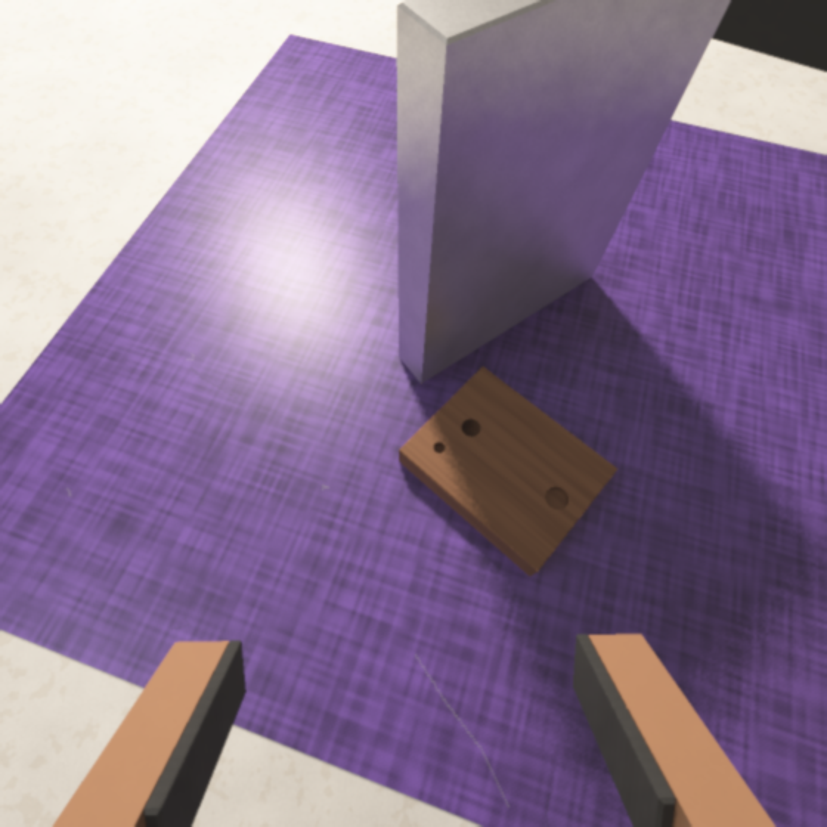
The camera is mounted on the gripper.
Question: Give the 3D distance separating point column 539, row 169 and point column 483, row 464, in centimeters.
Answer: 10.5 cm.

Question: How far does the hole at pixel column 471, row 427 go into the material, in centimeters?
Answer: 0.8 cm.

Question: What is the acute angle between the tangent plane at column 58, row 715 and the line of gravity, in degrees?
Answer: 90°.

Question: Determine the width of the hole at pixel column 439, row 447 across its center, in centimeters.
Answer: 0.5 cm.

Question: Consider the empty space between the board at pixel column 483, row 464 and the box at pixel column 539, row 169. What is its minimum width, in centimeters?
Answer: 1.3 cm.

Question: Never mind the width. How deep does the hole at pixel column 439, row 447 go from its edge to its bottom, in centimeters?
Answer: 0.4 cm.

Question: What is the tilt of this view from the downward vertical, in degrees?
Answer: 26°.

